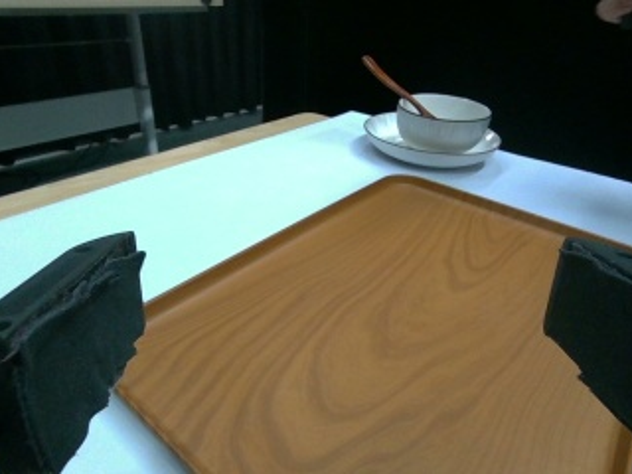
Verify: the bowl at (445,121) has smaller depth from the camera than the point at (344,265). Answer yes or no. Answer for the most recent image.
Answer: No
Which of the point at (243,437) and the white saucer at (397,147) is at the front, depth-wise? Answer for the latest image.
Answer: Checking the point at (243,437) against the white saucer at (397,147), the one with less depth is the point at (243,437).
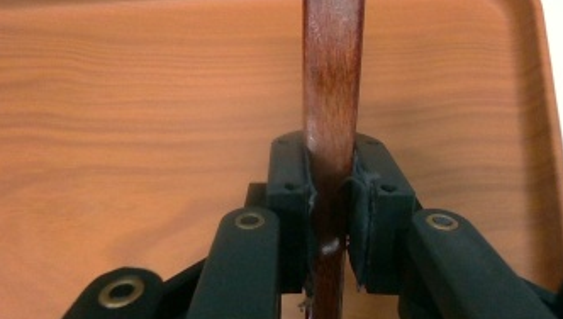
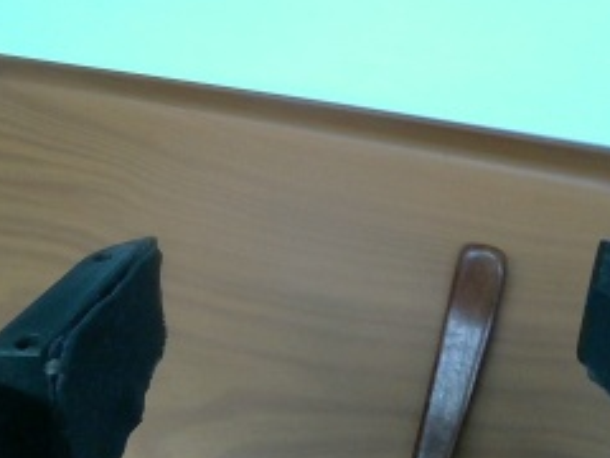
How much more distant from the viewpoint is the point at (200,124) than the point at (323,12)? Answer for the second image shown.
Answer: The extra depth of the point at (200,124) over the point at (323,12) is 9.1 centimeters.
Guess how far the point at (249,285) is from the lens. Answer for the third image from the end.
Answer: In camera coordinates, the point at (249,285) has a depth of 32.0 centimeters.
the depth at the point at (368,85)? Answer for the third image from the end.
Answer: The photo places the point at (368,85) at a depth of 105.5 centimeters.
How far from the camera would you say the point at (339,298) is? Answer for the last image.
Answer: Looking through the camera, the point at (339,298) is about 19.3 centimeters away.
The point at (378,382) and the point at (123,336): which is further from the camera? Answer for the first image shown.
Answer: Of the point at (378,382) and the point at (123,336), the more distant from the viewpoint is the point at (378,382).
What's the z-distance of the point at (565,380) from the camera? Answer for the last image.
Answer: From the lens, the point at (565,380) is about 16.1 centimeters away.
